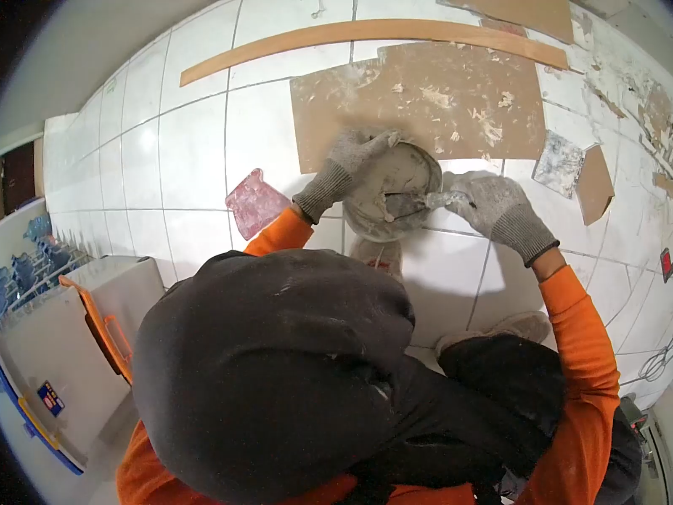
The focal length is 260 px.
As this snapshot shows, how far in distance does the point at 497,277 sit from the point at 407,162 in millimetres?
307

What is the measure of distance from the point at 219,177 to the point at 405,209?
0.45 meters

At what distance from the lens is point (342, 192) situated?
342mm

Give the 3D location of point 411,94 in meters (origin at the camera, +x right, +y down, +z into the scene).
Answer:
(0.127, -0.286, 0.389)

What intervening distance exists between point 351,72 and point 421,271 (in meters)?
0.42

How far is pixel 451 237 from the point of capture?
471 millimetres

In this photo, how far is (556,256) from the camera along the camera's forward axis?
256 mm

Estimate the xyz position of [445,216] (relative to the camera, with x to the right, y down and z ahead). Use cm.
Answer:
(20.5, -7.0, 45.7)

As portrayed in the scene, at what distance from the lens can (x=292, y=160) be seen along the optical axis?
0.50m

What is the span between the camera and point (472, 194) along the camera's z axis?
33.5 cm

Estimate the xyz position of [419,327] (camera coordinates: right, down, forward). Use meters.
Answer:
(0.190, 0.173, 0.557)

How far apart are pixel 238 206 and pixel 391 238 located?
0.37m

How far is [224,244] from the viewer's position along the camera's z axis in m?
0.65

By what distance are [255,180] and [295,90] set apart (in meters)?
0.21

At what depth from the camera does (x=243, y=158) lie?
0.54 metres

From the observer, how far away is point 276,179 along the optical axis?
528mm

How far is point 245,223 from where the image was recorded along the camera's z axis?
59.7cm
